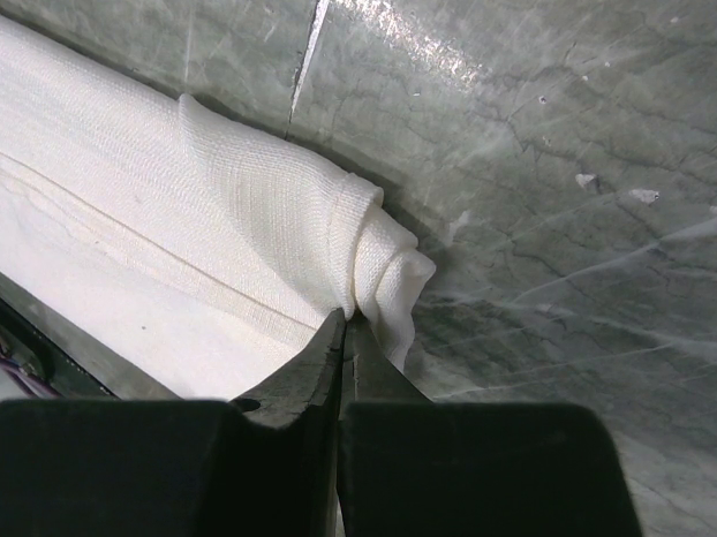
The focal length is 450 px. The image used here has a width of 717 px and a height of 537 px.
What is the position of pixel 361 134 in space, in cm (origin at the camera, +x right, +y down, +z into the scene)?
(0.1, -3.4, 11.4)

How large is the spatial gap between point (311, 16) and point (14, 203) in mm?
192

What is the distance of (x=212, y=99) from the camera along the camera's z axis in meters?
0.132

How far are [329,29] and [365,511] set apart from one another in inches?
4.01

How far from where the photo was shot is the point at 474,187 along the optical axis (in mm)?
107

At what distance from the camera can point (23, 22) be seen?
6.16 inches

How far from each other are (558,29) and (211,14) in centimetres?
8.5

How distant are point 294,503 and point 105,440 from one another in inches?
1.34

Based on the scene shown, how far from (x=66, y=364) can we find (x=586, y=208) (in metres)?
0.428

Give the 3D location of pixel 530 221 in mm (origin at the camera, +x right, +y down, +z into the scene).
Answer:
(40, -11, 104)

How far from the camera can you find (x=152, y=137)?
0.138 metres

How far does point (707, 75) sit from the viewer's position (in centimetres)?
7.4

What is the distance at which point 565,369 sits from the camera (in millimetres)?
123

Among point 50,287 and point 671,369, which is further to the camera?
point 50,287

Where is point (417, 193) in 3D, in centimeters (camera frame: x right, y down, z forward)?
(1.5, -1.9, 11.5)

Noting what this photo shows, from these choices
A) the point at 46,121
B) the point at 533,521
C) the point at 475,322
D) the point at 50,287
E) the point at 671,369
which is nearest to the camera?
the point at 533,521

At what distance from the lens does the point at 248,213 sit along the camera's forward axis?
0.130 meters

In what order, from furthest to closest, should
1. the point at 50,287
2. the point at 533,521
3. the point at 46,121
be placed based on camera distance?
1. the point at 50,287
2. the point at 46,121
3. the point at 533,521

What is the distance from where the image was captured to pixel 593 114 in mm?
86

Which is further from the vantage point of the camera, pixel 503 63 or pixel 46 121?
pixel 46 121

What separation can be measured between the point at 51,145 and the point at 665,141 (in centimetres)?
19.7

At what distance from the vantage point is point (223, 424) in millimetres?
34
